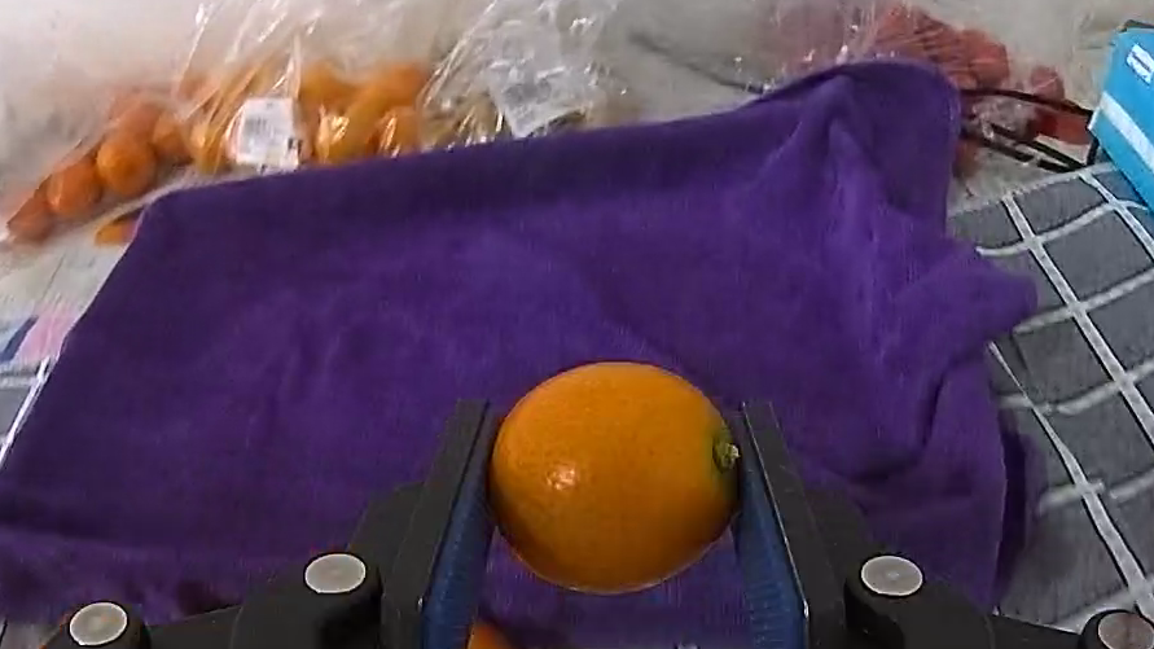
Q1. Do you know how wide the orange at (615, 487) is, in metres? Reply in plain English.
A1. The real-world width of the orange at (615, 487) is close to 0.033 m.

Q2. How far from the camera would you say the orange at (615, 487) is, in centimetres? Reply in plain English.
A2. The camera sees the orange at (615, 487) at a depth of 9.4 cm.

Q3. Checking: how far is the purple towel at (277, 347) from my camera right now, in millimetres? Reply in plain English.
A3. Along the camera's viewing axis, the purple towel at (277, 347) is 307 mm out.

